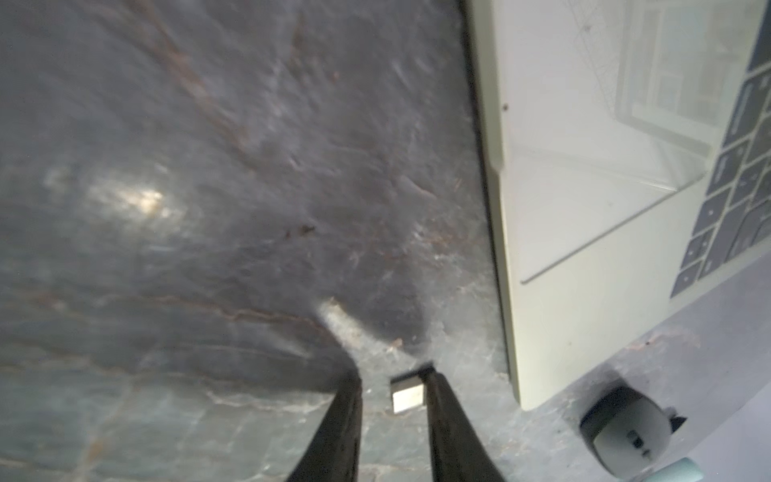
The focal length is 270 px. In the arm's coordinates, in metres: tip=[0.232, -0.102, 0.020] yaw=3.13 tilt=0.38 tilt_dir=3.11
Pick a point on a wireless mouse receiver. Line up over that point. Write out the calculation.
Wireless mouse receiver: at (408, 396)
Spot straight below the gripper: (381, 373)
Gap right in the image ≈ 0.010 m
Gap up in the image ≈ -0.016 m
Image right, in the arm's axes = (cos(yaw), sin(yaw)) = (cos(3.13), sin(3.13)) = (-1.000, 0.012)
Image up, in the arm's axes = (-sin(yaw), cos(yaw)) = (-0.012, -1.000)
Move = gap right × image right + gap up × image up = 0.010 × (-1.000, 0.012) + (-0.016) × (-0.012, -1.000) = (-0.010, 0.016) m
Goal = tip + move = (0.232, -0.102) + (-0.010, 0.016) = (0.222, -0.086) m
Length of the move = √((-0.010)² + 0.016²) = 0.019 m
Lined up before moving (within 0.02 m)? 0.019 < 0.02, so yes
